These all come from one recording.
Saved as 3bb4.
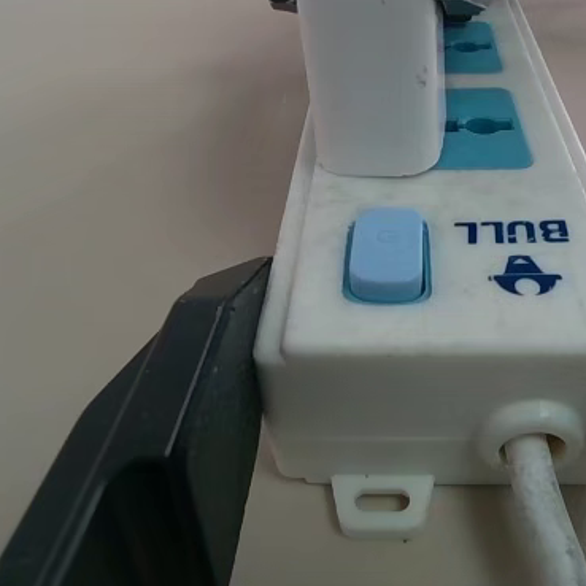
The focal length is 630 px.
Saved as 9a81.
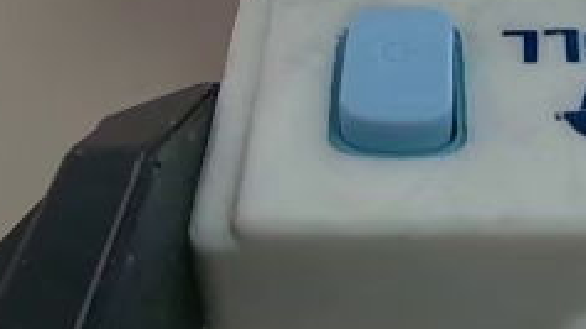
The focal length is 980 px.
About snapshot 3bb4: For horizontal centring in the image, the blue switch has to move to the left.
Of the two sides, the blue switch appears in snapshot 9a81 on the right.
